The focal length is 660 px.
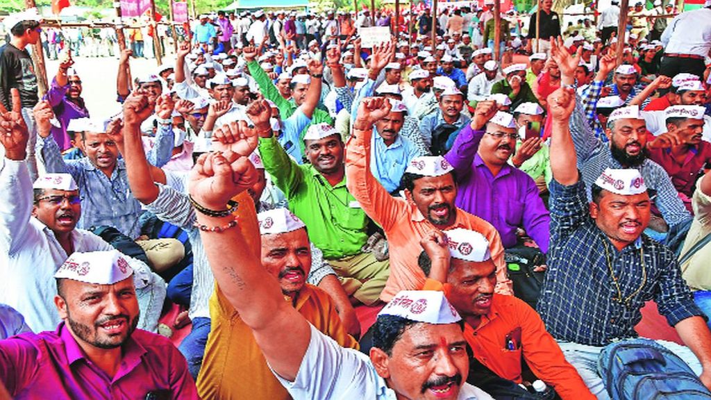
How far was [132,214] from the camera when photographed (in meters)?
4.41

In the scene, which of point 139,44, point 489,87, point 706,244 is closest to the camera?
point 706,244

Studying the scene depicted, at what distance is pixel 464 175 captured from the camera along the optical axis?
4113 millimetres

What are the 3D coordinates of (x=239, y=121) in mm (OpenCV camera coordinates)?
(-371, -252, 2115)

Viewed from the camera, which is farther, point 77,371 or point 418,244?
point 418,244

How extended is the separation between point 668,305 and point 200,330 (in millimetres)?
2021

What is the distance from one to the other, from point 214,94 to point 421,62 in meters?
3.82

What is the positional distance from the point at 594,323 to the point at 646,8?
686 inches

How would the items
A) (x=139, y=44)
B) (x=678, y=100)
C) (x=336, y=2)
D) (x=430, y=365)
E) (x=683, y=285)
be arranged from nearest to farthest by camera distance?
(x=430, y=365), (x=683, y=285), (x=678, y=100), (x=139, y=44), (x=336, y=2)

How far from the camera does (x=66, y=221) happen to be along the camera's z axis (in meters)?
3.16

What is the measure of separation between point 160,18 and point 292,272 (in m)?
13.0

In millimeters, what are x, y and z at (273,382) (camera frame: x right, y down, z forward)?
(-279, 619, 2250)

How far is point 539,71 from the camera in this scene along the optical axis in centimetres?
976

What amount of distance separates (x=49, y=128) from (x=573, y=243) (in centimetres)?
323

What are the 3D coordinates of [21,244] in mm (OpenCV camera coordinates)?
(-1428, 191, 2830)

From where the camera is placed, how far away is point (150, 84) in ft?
23.3

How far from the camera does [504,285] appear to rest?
324cm

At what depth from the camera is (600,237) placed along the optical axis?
2.82 metres

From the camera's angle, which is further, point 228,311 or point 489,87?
point 489,87

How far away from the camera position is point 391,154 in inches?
204

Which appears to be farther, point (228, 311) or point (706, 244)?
point (706, 244)

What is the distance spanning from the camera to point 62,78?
22.9 feet

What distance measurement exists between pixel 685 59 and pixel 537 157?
14.0 ft
